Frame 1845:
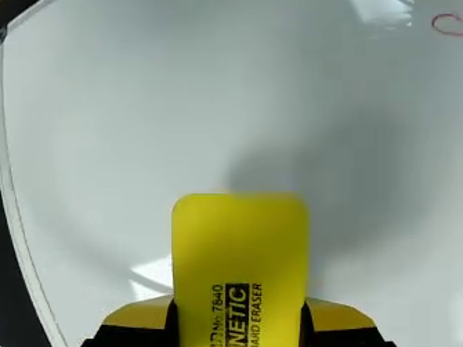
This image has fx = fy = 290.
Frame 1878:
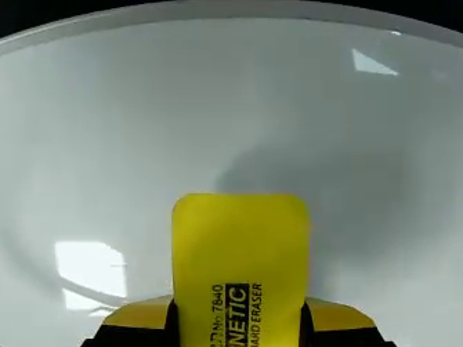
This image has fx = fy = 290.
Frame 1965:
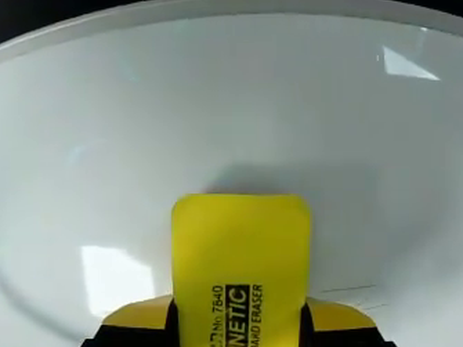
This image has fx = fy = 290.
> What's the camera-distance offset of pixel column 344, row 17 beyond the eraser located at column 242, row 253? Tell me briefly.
Close to 40 mm.
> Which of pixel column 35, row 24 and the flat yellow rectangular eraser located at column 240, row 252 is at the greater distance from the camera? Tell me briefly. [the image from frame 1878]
My answer is pixel column 35, row 24.
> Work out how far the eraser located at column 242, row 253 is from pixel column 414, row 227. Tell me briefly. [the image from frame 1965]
About 91 mm.
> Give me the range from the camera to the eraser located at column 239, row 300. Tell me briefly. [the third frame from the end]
89 mm.
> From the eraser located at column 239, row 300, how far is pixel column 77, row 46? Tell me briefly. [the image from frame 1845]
Around 207 mm, point to point.
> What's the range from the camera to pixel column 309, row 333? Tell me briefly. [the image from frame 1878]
Estimated at 78 mm.
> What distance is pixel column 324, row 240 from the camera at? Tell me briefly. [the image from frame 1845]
161 mm or so.
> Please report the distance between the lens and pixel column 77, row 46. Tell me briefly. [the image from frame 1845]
About 185 mm.
